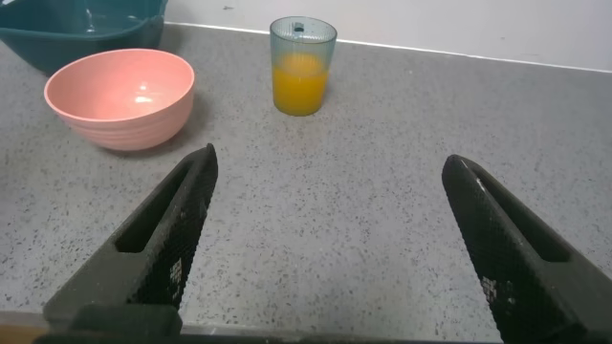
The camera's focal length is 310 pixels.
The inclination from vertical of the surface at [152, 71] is 17°.
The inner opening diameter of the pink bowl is 5.5 in.
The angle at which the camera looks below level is 45°.
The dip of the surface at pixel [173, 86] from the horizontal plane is 70°.
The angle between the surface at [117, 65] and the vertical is 18°.
